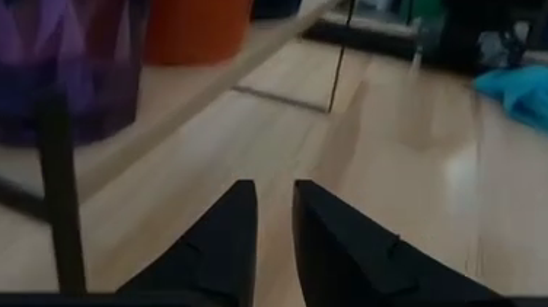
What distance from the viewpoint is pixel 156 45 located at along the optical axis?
208 millimetres

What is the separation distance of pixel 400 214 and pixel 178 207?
0.539 feet

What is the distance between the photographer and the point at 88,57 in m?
0.141

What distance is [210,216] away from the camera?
84 mm

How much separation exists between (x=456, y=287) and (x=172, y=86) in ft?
0.517

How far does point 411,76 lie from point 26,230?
1.690ft

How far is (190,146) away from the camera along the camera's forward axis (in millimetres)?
433

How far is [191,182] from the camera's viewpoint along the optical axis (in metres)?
0.385

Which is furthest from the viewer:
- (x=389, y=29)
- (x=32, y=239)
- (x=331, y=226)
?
(x=389, y=29)

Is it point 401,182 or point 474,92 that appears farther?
point 474,92

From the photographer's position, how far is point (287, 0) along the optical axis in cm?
27.6

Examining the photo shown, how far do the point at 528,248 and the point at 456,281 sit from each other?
1.063 ft

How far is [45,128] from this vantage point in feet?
0.412

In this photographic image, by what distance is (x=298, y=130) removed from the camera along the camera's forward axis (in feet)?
1.602

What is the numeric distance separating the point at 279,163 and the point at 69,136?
0.305 m

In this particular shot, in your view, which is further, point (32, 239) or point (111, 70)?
point (32, 239)

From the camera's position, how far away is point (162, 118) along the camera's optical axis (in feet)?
0.581

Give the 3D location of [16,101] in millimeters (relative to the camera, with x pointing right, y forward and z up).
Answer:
(-79, 138, 16)

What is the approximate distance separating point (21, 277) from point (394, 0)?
4.150 m

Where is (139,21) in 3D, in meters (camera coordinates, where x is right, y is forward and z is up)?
(-0.046, 0.154, 0.045)

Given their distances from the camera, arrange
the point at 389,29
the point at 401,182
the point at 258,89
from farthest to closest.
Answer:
the point at 389,29
the point at 258,89
the point at 401,182

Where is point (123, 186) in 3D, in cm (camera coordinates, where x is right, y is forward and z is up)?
(-12.0, 36.9, -2.7)
